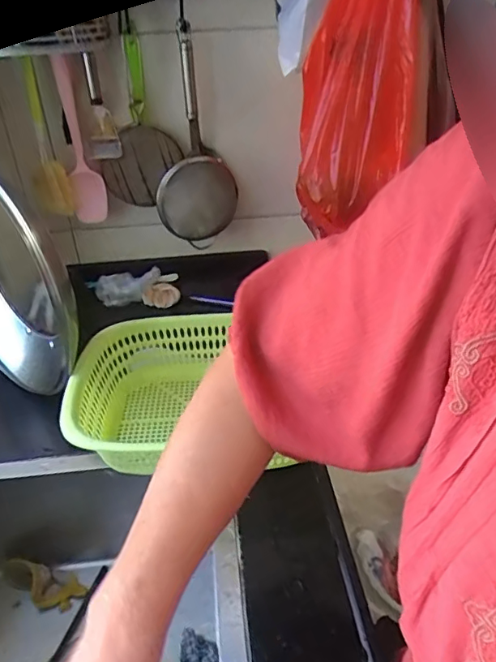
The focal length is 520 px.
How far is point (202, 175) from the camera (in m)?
0.799
